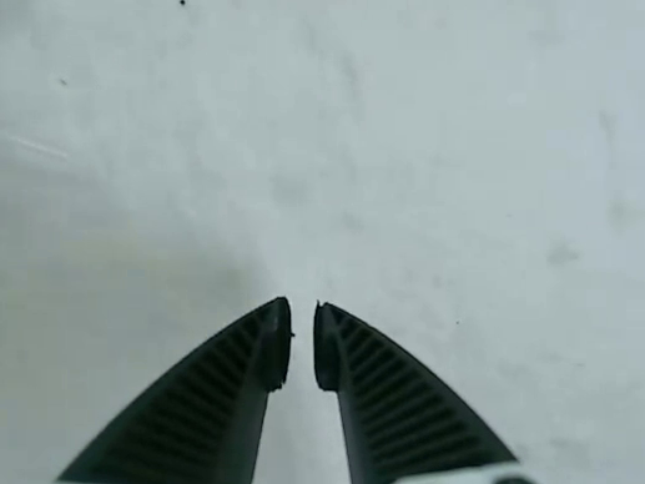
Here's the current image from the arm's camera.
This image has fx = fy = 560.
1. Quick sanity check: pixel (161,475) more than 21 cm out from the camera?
no
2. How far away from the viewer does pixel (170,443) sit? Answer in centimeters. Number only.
9.1
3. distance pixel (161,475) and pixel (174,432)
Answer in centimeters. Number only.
0.9
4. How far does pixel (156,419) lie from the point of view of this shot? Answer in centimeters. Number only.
9.5
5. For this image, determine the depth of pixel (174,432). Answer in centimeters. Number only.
9.4
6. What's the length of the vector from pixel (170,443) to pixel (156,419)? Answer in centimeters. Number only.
0.6
